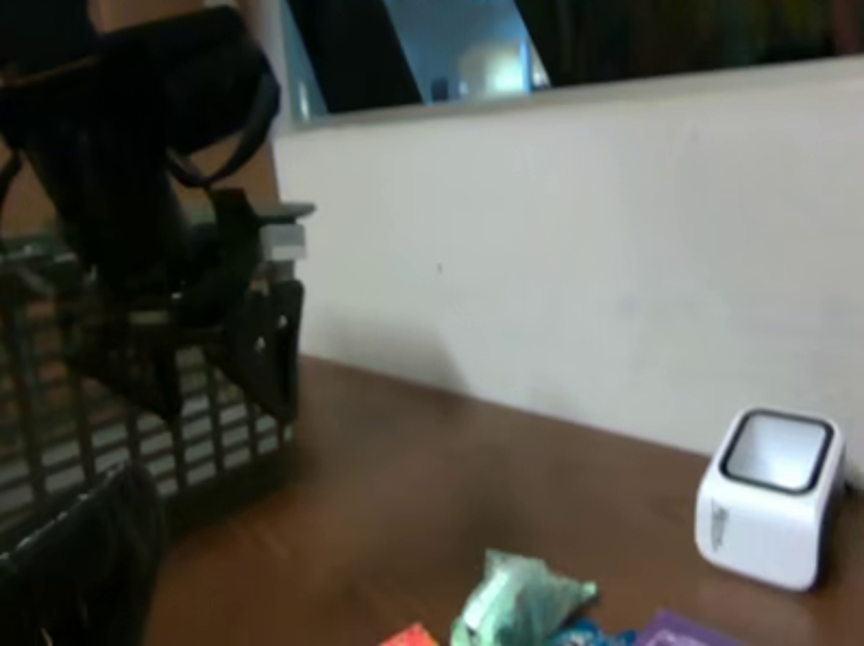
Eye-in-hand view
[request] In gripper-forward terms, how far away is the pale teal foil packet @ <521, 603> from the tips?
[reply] 23.5 cm forward.
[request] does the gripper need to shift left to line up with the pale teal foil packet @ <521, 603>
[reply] no
